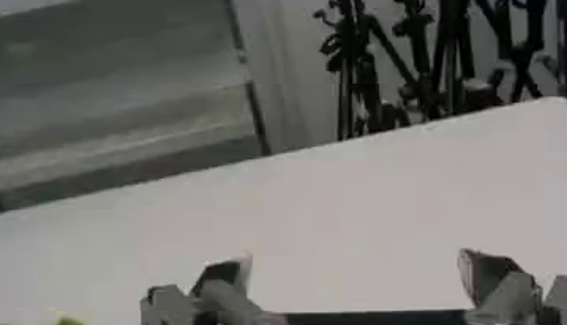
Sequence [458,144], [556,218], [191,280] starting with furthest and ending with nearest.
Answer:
[458,144] → [191,280] → [556,218]

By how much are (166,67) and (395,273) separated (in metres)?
1.241

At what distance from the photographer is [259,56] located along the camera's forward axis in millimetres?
1107

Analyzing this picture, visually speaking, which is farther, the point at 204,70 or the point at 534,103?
the point at 204,70

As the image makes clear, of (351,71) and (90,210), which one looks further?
(351,71)

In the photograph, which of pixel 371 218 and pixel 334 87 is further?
pixel 334 87

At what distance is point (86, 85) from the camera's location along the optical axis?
1.546 m

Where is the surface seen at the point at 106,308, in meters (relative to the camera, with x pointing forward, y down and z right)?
(0.466, 0.124, -0.148)

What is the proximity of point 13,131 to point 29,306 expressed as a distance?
124.8 cm

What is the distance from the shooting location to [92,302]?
0.482 meters

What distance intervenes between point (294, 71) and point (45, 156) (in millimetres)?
740

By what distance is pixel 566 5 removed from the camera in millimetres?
1183

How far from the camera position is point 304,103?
1.679 m

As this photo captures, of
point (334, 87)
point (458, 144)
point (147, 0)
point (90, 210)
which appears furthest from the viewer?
point (334, 87)

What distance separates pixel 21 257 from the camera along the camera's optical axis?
61.5cm

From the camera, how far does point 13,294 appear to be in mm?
536

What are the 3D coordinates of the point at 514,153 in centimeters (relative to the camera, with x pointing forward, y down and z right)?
(53.8, -0.9, 24.9)

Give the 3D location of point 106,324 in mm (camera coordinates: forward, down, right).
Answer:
(441, 130, -140)

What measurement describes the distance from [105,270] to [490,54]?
115.2cm

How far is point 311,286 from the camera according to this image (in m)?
0.412

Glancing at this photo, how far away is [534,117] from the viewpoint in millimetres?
620

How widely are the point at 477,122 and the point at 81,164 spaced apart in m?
0.905

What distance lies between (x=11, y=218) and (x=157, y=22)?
2.804ft
